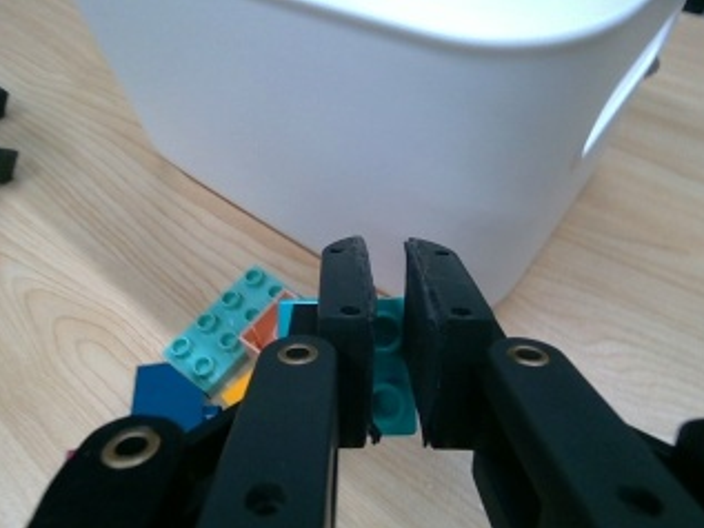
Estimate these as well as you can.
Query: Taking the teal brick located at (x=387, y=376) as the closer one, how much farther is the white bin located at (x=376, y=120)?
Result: 4.9 centimetres.
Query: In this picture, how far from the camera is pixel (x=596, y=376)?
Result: 21.4 centimetres.
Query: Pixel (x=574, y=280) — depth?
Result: 24.3 centimetres.
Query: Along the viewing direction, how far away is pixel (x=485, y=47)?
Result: 10.9 centimetres.
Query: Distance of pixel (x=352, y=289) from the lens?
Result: 8.7 centimetres.
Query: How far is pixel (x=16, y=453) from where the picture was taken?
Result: 21.1 centimetres.
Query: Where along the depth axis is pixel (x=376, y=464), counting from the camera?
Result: 19.8 centimetres.
